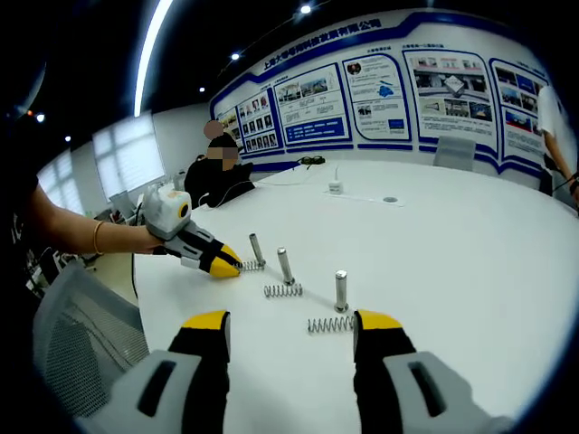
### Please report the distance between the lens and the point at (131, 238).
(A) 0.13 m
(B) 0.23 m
B

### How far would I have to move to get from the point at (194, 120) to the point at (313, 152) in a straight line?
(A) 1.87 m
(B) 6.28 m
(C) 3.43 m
C

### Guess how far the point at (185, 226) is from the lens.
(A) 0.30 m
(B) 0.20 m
A

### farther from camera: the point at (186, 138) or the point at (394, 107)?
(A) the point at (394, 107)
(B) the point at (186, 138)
B

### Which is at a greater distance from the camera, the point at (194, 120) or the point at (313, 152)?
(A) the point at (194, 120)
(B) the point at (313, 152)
A

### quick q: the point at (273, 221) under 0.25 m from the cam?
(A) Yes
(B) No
B

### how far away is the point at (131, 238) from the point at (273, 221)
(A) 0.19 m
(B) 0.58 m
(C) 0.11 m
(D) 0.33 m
D

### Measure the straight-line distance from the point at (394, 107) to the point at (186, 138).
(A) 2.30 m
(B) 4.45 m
B

